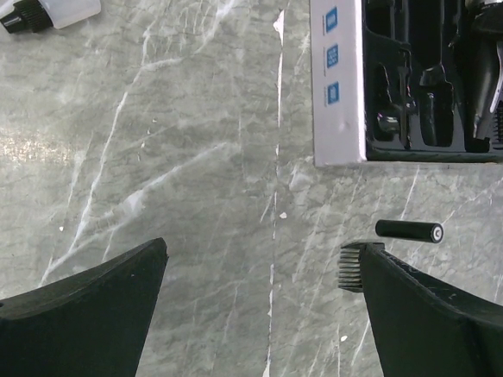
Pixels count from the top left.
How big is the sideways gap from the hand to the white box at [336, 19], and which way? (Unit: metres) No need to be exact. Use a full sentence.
To line the gripper up with the white box at [336, 19], it needs to move 0.05 m to the right.
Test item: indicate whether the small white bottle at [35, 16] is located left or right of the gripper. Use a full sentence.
With the gripper as reference, the small white bottle at [35, 16] sits to the left.
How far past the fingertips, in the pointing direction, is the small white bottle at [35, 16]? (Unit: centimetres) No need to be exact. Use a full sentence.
The approach-axis offset between the TCP and the small white bottle at [35, 16] is 12 cm.
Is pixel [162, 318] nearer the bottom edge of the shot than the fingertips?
Yes.
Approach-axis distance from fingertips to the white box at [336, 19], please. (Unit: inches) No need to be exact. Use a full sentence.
Measured along the approach axis, the fingertips are short of the white box at [336, 19] by 8 in.
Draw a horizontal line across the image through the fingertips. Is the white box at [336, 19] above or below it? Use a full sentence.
In the image, the white box at [336, 19] is above the fingertips.
